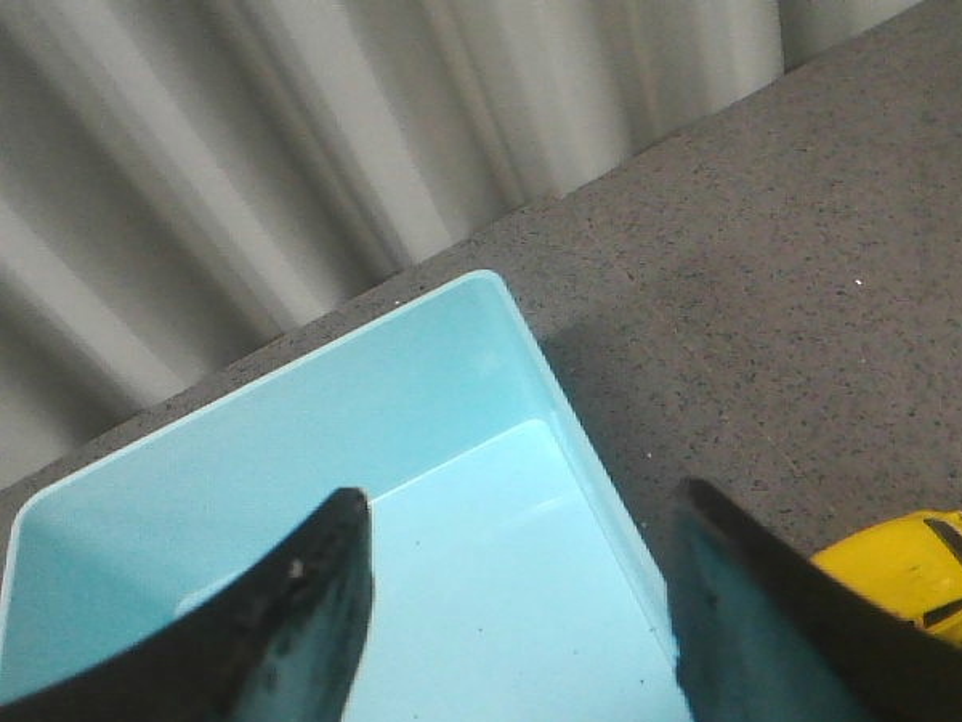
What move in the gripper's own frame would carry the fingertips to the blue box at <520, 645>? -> 0.6 cm right, 15.9 cm down and 17.1 cm forward, gripper frame.
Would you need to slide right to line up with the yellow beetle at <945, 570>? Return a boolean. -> True
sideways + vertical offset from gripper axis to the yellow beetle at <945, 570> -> Aligning the claw with the yellow beetle at <945, 570> in the gripper frame takes 14.6 cm right and 8.9 cm down.
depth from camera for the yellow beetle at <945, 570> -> It's 26.5 cm away.
